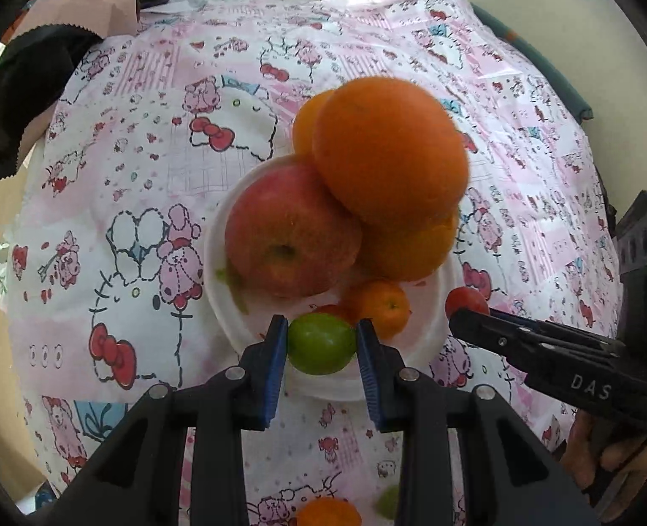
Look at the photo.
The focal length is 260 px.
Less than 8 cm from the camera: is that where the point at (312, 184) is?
No
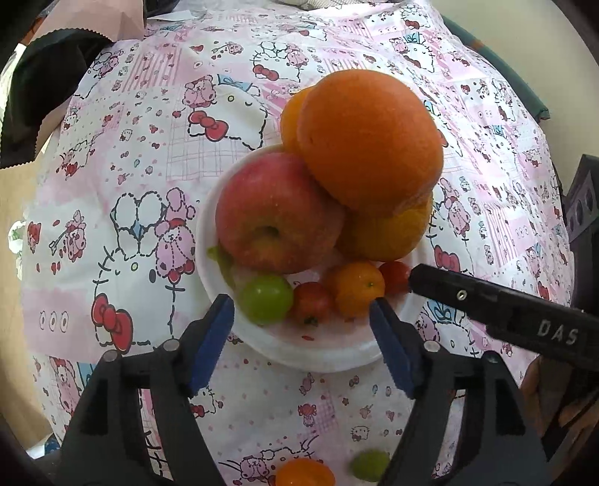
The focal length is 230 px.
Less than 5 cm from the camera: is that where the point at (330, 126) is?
No
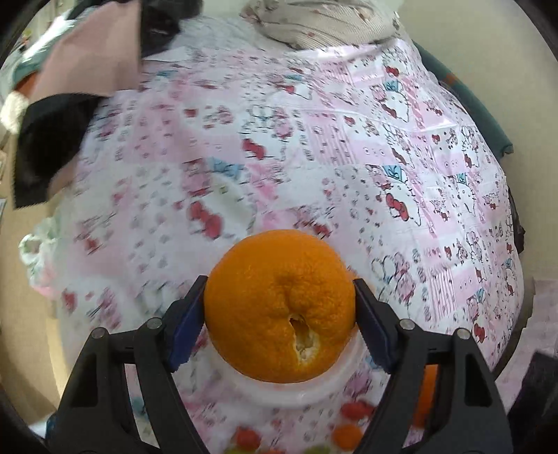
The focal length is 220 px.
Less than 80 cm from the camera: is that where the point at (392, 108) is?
Yes
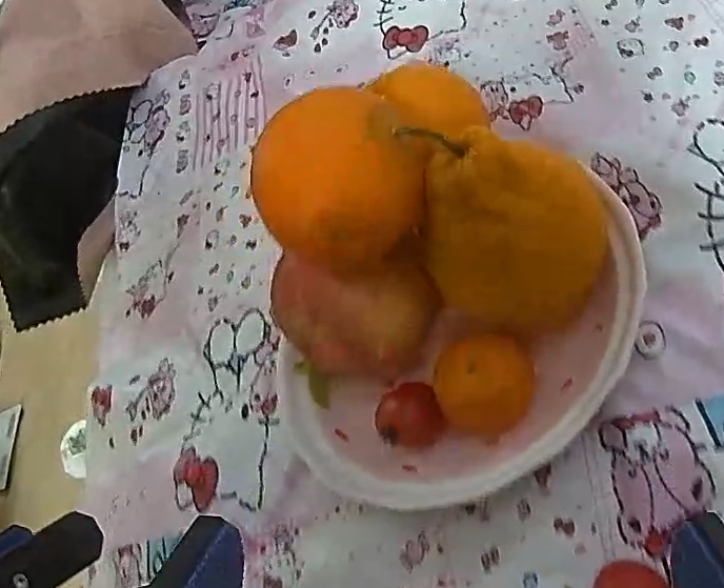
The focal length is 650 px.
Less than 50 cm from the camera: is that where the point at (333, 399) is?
Yes
